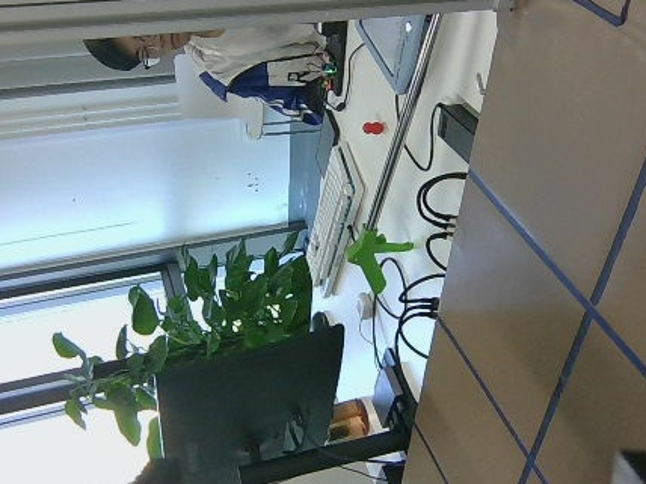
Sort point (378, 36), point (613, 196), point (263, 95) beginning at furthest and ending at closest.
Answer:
point (263, 95) → point (378, 36) → point (613, 196)

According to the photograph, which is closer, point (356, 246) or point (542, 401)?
point (542, 401)

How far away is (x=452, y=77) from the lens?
0.949 metres

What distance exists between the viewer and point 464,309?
891 millimetres

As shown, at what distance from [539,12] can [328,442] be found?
108.8 cm

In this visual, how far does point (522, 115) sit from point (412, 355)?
584mm

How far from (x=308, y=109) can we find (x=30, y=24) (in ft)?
4.012

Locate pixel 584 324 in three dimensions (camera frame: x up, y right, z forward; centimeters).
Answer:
(-7.9, 24.8, 66.2)

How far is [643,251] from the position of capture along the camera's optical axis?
0.569m

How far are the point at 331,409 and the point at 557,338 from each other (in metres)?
0.680

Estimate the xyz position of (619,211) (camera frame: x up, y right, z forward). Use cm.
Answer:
(2.6, 25.1, 58.8)

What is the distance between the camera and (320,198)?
1552mm

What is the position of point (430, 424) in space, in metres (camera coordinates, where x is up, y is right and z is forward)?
(-0.274, 0.162, 1.060)

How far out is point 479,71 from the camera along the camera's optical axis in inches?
35.29

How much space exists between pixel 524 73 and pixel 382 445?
32.32 inches

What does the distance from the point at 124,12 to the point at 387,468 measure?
1019 millimetres

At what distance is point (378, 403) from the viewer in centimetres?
141.1

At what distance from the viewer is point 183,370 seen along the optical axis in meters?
1.076

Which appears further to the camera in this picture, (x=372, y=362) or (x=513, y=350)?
(x=372, y=362)

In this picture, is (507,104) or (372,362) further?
(372,362)

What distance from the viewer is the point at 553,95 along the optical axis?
64.3cm

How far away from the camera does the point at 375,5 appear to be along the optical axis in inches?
24.02

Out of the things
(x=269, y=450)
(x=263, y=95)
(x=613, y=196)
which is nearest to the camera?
(x=613, y=196)
